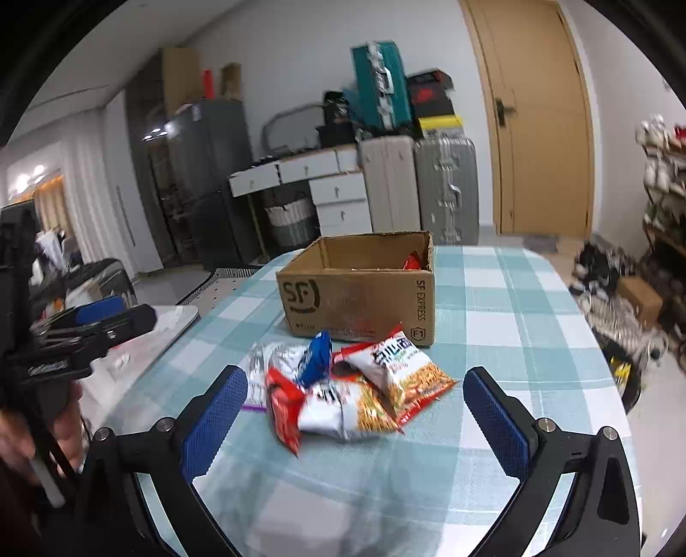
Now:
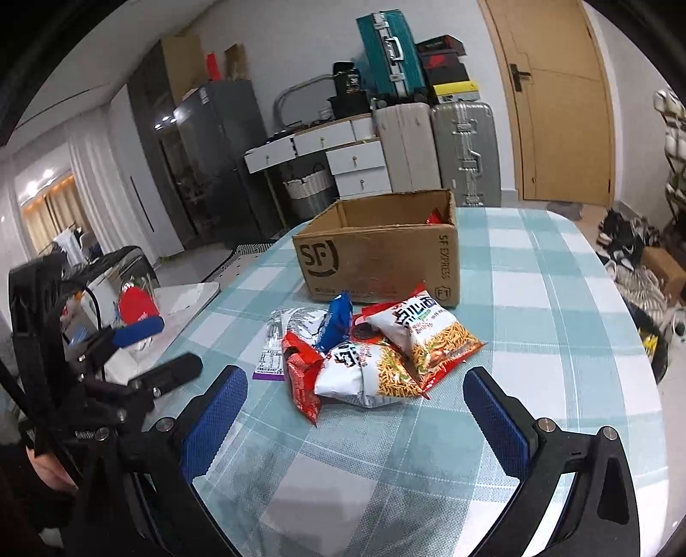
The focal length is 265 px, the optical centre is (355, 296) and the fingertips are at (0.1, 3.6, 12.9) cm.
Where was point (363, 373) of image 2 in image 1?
[343, 409]
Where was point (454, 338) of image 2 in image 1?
[427, 377]
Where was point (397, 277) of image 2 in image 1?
[375, 317]
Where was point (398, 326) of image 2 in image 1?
[375, 366]
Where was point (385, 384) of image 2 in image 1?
[363, 419]
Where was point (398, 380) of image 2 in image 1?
[375, 416]
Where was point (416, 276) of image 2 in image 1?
[394, 317]
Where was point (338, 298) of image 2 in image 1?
[318, 337]
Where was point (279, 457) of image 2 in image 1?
[263, 484]
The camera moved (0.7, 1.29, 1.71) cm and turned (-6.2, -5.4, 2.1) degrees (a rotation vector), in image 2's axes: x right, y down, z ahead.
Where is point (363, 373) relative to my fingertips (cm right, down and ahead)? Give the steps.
In image 1: (343, 409)
Lens distortion: small
Without the rotation = (343, 409) rotated by (6.2, 5.4, -2.1) degrees = (371, 376)
Disparity in x = 371 − 363 = 8 px, too small to triangulate
Estimated depth ≈ 21.8 cm
Right of the camera ≈ 0.7 cm
Down from the camera ≈ 6.5 cm
From the fingertips = (right, down, depth) − fingertips = (0.7, 6.5, 21.8) − (0.1, 3.6, 12.9) = (0.6, 2.9, 8.9) cm
Between the fingers? no
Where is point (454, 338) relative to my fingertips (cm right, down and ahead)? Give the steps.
In image 1: (427, 377)
Lens distortion: small
Without the rotation = (427, 377) rotated by (6.2, 5.4, -2.1) degrees = (455, 345)
Disparity in y = 345 − 338 = 7 px, too small to triangulate
Estimated depth ≈ 24.8 cm
Right of the camera ≈ 9.8 cm
Down from the camera ≈ 4.2 cm
From the fingertips = (right, down, depth) − fingertips = (9.8, 4.2, 24.8) − (0.1, 3.6, 12.9) = (9.7, 0.6, 11.9) cm
Between the fingers? no
